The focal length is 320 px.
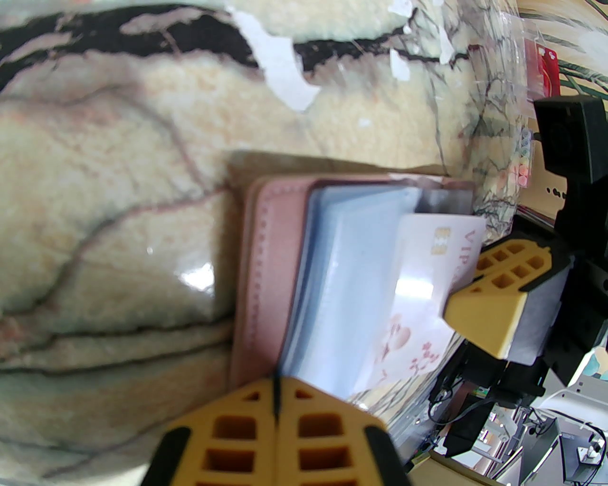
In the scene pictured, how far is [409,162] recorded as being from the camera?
11.5 cm

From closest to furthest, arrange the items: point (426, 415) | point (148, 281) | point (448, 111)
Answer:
point (148, 281)
point (448, 111)
point (426, 415)

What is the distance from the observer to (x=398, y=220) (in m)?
0.09

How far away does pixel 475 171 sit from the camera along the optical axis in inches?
7.20

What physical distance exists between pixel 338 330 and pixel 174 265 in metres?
0.05

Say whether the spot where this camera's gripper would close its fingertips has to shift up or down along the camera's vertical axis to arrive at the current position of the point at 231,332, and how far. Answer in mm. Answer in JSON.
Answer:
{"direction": "up", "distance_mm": 20}

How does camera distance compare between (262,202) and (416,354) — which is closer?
(262,202)

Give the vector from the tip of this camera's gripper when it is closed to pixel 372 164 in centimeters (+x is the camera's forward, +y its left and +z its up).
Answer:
(0.7, -3.7, 6.8)

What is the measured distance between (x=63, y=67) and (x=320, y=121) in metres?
0.06

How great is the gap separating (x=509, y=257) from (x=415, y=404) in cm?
23.0

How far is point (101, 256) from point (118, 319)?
0.01 m

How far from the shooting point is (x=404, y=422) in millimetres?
281

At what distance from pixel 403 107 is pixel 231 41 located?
0.240ft

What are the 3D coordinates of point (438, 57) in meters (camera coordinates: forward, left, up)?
(0.116, -0.077, 0.083)

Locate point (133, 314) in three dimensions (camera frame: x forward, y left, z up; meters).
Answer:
(0.061, 0.030, -0.017)

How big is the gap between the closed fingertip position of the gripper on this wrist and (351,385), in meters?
0.04

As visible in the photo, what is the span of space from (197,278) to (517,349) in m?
0.14

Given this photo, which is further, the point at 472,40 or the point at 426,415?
the point at 426,415

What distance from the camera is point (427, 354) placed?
13.7 centimetres

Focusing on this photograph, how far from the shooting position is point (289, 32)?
65mm

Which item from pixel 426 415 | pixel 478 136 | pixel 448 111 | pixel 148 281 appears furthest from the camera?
pixel 426 415

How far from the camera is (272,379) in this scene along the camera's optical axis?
0.277 ft

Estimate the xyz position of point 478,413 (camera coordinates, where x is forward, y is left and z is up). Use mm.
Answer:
(524, -478, -425)

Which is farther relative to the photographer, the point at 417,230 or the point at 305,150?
the point at 417,230

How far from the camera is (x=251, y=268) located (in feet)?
0.23

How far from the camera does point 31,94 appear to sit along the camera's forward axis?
3.6 centimetres

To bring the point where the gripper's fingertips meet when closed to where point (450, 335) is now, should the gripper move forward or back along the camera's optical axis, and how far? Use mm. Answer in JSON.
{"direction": "forward", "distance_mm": 46}
